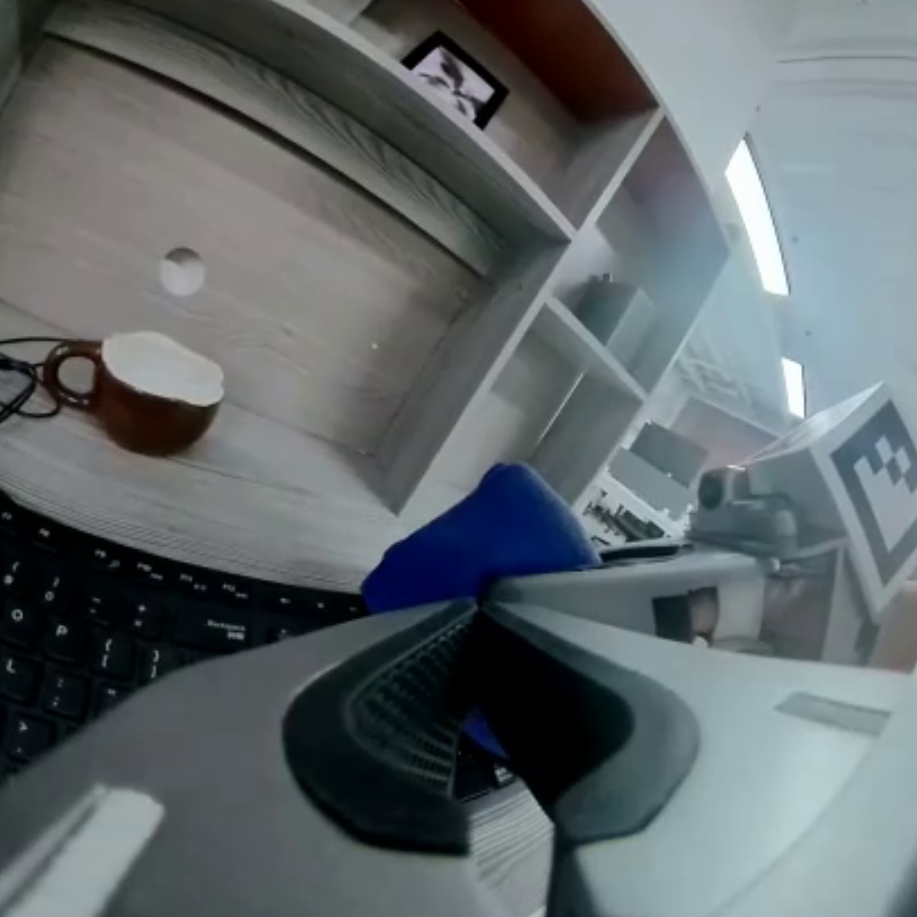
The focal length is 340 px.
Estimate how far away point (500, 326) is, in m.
0.335
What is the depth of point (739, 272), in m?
2.345
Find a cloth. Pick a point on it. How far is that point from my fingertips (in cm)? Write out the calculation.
Where the fingertips would meet: at (496, 595), depth ≈ 11.0 cm
Cloth: at (479, 527), depth ≈ 14.6 cm
Forward = object depth − fingertip depth = 14.6 − 11.0 = 3.6 cm
Right of the fingertips ≈ -0.5 cm
Down from the fingertips ≈ -1.4 cm
Straight-line distance = √(forward² + right² + down²) = √(3.6² + (-0.5)² + (-1.4)²) = 3.9 cm
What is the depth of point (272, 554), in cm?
20.9
